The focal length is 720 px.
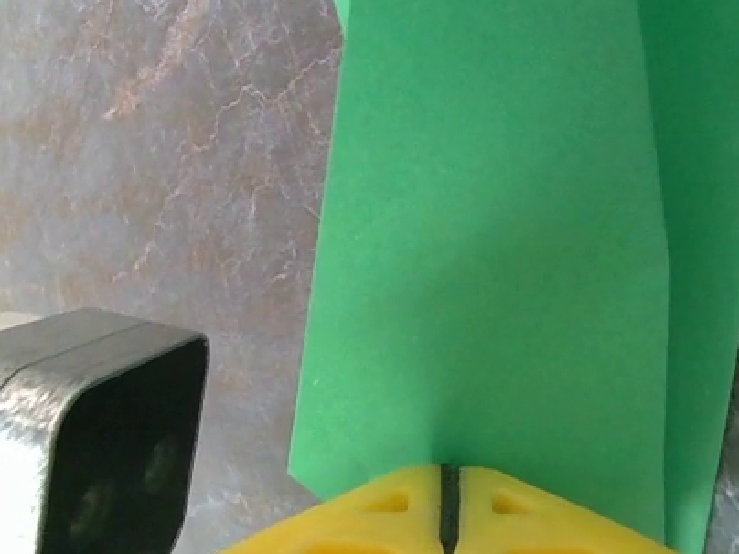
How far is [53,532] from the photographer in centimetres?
10.4

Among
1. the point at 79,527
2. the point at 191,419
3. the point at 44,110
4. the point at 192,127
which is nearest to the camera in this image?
the point at 79,527

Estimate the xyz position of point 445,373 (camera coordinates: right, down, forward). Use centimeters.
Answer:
(1.0, 1.2, 8.9)

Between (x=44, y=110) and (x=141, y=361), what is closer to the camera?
(x=141, y=361)

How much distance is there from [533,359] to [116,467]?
0.226ft

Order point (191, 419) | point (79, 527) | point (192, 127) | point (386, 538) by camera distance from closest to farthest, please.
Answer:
point (386, 538)
point (79, 527)
point (191, 419)
point (192, 127)

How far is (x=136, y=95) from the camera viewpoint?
23.4cm

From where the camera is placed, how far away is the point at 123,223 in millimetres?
271

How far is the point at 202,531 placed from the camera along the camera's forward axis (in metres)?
0.277

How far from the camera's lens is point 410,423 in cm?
9.6

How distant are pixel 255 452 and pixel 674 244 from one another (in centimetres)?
16.2

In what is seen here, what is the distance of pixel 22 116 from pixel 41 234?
0.195 feet

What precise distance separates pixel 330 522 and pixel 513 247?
0.035 m

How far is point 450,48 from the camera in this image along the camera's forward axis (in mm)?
78

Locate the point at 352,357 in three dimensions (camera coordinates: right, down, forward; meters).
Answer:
(-0.002, 0.011, 0.101)

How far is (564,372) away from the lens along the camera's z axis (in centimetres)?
7.9

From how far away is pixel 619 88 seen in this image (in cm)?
7.0

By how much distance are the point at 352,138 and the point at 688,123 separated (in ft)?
0.135

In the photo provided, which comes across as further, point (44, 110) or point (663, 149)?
point (44, 110)

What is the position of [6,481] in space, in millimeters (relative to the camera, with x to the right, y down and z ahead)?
(-48, 27, 102)

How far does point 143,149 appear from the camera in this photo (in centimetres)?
23.8

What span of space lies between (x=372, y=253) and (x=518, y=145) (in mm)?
26

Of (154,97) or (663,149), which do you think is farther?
(154,97)
